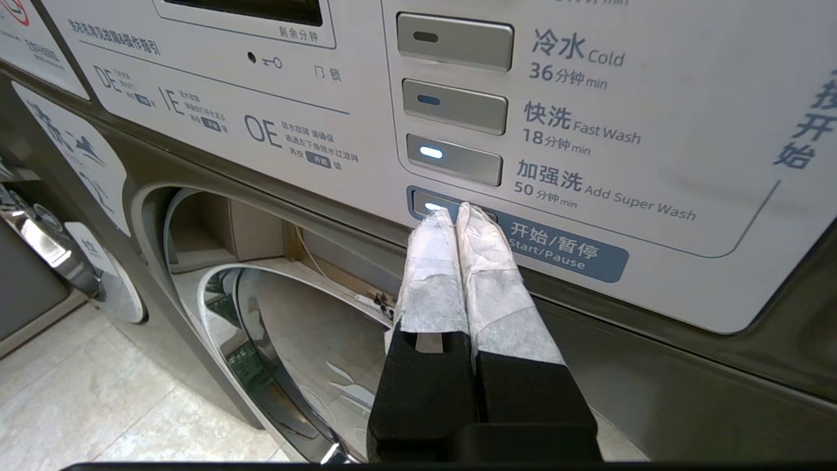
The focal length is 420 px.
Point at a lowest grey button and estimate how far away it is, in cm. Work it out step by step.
Location: (454, 159)
Endpoints: (407, 147), (500, 171)
Size in the image = sqrt((500 - 407)^2 + (171 - 147)^2) = 96 px
Physical size: about 2.8 cm
Depth = focal length * physical size / size in the image = 420 * 2.8 / 96 = 12.2 cm
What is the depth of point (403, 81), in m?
0.110
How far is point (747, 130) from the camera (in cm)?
7.9
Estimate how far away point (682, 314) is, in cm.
11.4
